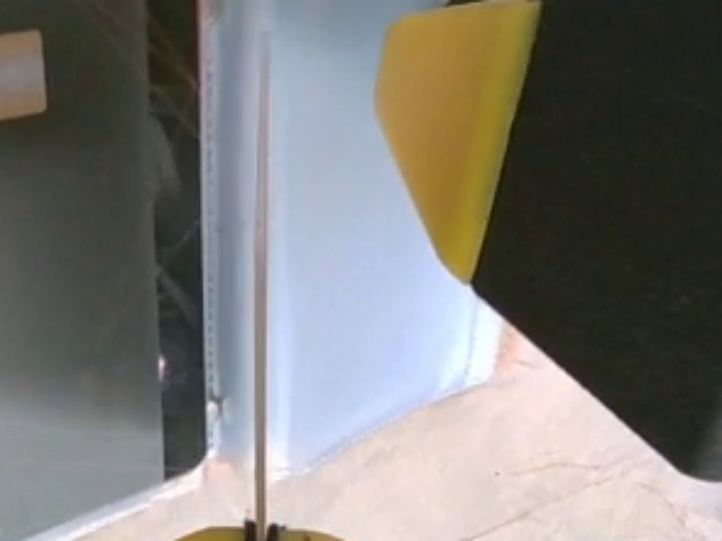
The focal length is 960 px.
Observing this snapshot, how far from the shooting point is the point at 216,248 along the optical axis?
0.152 metres

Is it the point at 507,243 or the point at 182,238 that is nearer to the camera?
the point at 507,243

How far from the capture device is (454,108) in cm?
11.7

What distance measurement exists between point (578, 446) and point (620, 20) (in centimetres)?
18.5

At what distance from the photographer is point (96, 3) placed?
0.398 feet

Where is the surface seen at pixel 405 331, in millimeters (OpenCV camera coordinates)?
(8, 11, 184)

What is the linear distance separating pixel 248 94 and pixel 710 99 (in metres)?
0.069

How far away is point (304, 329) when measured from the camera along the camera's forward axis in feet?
0.551

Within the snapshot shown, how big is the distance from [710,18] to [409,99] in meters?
0.043

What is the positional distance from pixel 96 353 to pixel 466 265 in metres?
0.060

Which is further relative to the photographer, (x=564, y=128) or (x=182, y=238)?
(x=182, y=238)

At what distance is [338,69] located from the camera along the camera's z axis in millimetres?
151

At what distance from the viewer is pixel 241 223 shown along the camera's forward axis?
152mm

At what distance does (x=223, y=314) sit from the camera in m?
0.158

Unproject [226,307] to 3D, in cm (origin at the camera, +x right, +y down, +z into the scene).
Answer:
(-2.2, 0.6, 15.8)

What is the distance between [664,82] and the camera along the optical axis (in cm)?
10.0

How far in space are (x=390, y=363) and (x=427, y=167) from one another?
6.8 cm

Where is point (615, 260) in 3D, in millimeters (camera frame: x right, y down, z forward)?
(27, -1, 108)

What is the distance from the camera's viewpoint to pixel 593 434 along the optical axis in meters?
0.271

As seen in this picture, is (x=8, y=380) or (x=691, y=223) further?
(x=8, y=380)
